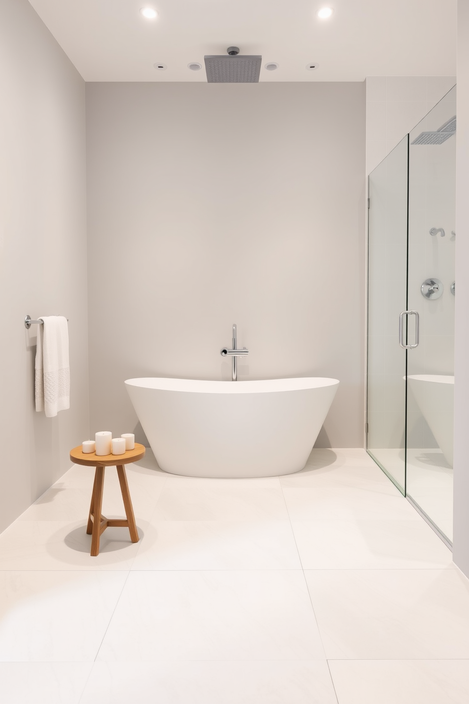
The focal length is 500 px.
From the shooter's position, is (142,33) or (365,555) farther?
(142,33)

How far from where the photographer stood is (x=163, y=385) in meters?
3.87

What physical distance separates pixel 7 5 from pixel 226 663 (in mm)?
3098

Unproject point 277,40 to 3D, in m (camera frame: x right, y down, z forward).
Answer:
(0.28, -2.03, 3.27)

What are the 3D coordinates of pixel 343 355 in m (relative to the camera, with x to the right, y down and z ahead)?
(0.87, 0.02, 4.02)

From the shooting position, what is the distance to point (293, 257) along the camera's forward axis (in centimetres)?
398

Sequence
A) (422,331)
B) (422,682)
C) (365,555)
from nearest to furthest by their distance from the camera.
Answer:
(422,682)
(365,555)
(422,331)

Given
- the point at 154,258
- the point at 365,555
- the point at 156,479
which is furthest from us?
the point at 154,258

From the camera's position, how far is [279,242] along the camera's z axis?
3977 millimetres

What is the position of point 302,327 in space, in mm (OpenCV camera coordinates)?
(542, -195, 4012)

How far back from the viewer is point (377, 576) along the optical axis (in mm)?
2100

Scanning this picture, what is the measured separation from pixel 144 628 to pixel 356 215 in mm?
3273

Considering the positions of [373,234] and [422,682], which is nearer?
[422,682]

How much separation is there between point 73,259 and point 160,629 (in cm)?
269

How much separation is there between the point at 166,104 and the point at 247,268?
55.7 inches

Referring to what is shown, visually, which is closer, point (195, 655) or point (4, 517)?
point (195, 655)

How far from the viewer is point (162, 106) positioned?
3908 mm

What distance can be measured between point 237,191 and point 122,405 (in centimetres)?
193

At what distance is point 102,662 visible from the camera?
1.58 m

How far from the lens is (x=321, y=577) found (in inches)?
82.4

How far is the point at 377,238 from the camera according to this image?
3684mm

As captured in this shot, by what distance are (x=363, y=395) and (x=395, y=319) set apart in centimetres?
99

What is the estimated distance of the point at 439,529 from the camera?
250cm
